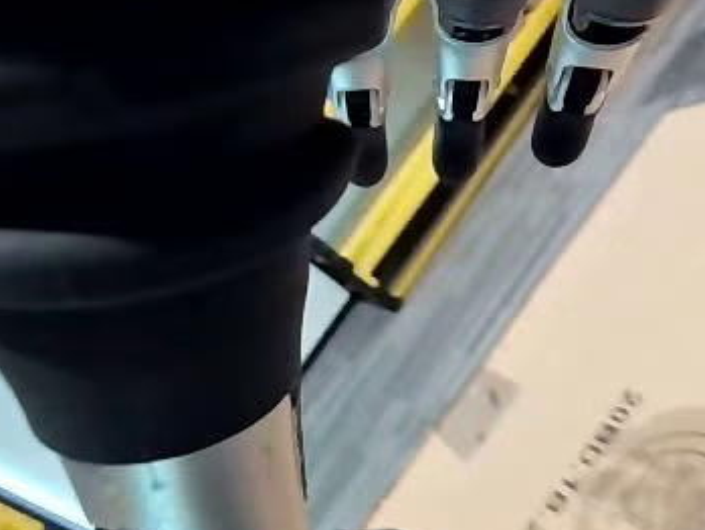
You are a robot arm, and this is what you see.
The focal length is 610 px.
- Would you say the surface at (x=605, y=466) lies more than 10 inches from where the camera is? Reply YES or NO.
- NO
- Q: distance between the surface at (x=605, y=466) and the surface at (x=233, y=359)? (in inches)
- About 6.1 inches, straight-line.
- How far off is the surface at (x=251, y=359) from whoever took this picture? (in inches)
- 2.5 inches, roughly.
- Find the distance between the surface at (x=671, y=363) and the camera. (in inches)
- Roughly 7.3 inches from the viewpoint.
